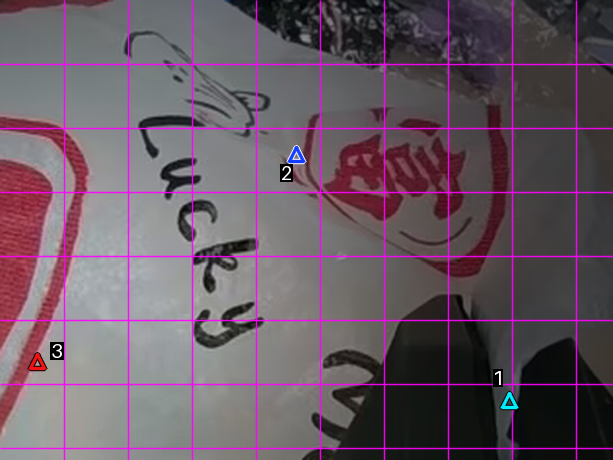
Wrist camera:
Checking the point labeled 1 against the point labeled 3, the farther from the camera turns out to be the point labeled 3.
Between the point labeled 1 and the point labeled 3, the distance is 7 cm.
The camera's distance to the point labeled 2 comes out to 13 cm.
